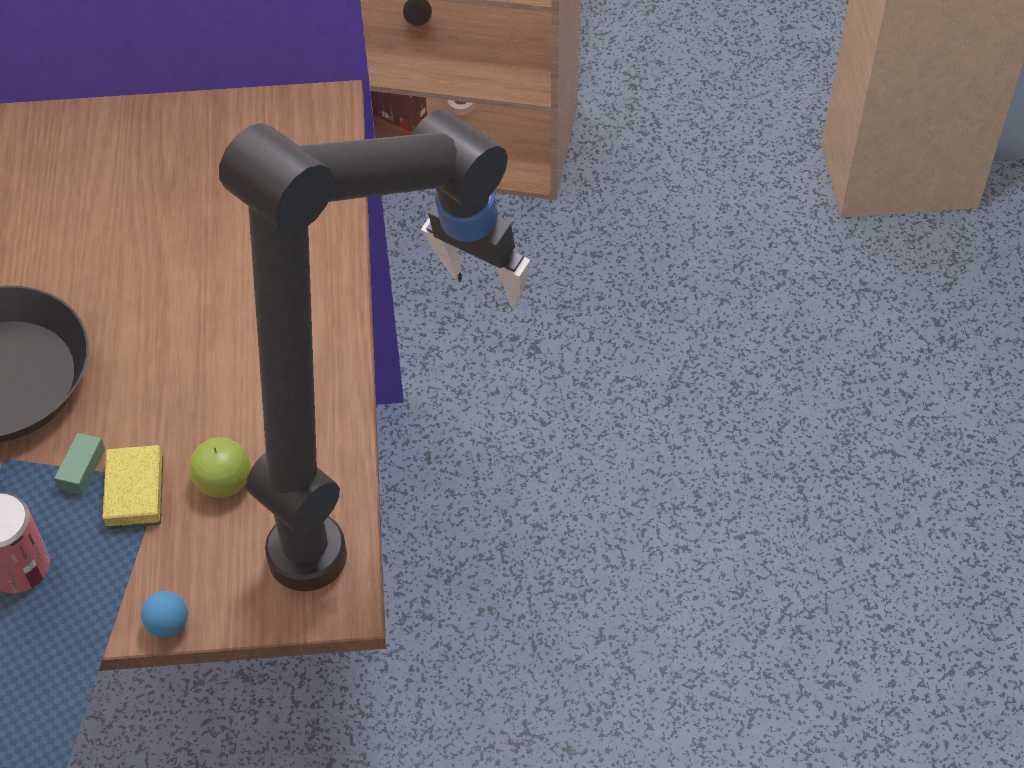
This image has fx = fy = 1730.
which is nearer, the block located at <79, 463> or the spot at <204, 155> the block located at <79, 463>
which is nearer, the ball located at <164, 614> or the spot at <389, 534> the ball located at <164, 614>
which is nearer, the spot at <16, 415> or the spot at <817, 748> the spot at <16, 415>
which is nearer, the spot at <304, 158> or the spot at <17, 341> the spot at <304, 158>
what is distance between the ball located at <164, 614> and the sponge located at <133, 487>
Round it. roughly 0.2 meters
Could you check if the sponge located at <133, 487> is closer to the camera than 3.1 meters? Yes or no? yes
